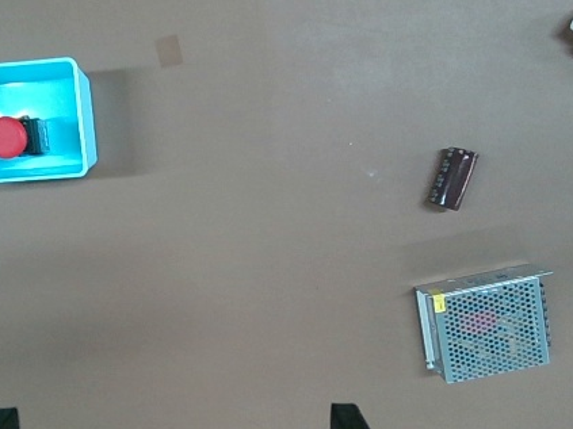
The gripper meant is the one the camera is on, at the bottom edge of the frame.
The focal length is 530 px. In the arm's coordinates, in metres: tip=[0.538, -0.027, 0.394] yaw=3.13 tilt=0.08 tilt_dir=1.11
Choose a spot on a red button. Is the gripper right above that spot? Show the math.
Red button: at (7, 137)
Going straight down, the gripper lands at: (214, 218)
Gap right in the picture ~ -0.186 m
Gap up in the picture ~ 0.090 m
Picture right, in the arm's axes = (cos(yaw), sin(yaw)) = (cos(3.13), sin(3.13)) = (-1.000, 0.012)
Picture up, in the arm's axes = (-sin(yaw), cos(yaw)) = (-0.012, -1.000)
Move = gap right * picture right + gap up * picture up = -0.186 * (-1.000, 0.012) + 0.090 * (-0.012, -1.000) = (0.185, -0.092) m
New position = tip + move = (0.538, -0.027) + (0.185, -0.092) = (0.723, -0.119) m
Length of the move = sqrt(0.185**2 + (-0.092)**2) = 0.207 m
Lined up (within 0.02 m)? 0.207 >= 0.02, so no
